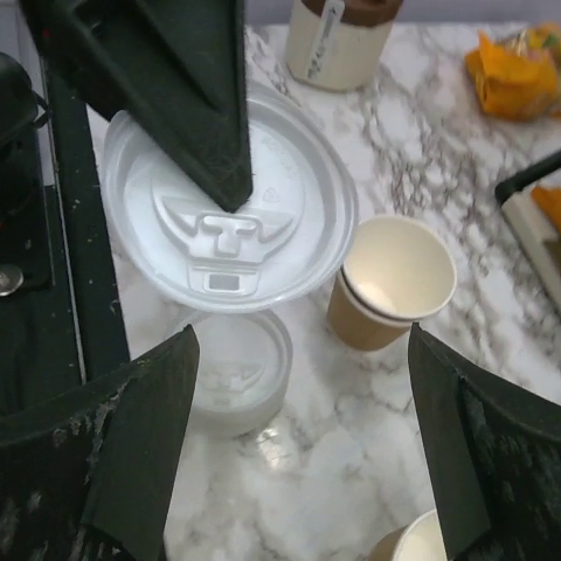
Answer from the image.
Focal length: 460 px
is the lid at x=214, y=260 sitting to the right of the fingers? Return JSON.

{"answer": false}

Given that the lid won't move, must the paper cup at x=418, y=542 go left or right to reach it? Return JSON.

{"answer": "left"}

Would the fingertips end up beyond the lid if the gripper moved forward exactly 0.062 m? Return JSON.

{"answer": true}

